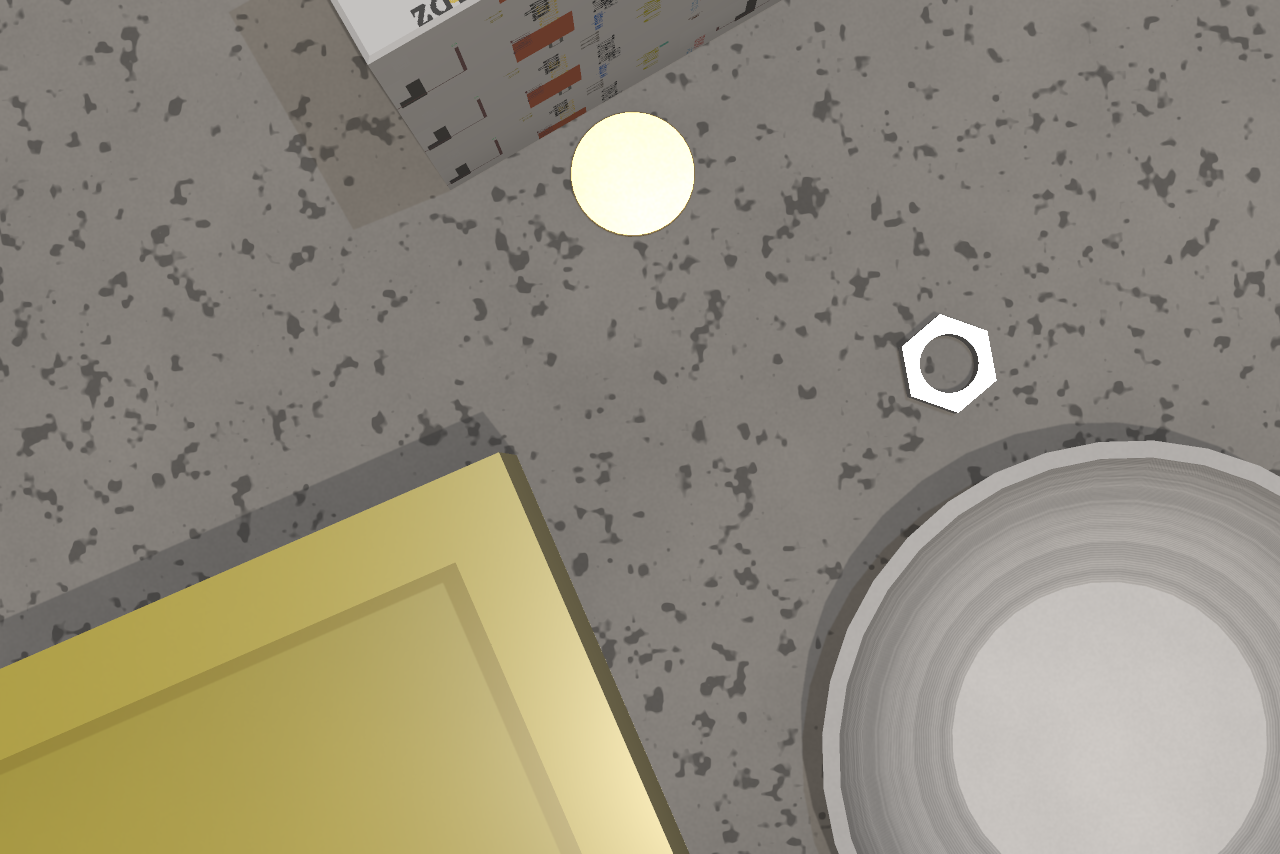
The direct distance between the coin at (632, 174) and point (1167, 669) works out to 136 mm.
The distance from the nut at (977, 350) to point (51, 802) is 191 mm.
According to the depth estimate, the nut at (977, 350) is 584 mm from the camera.
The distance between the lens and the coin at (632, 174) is 591 mm.
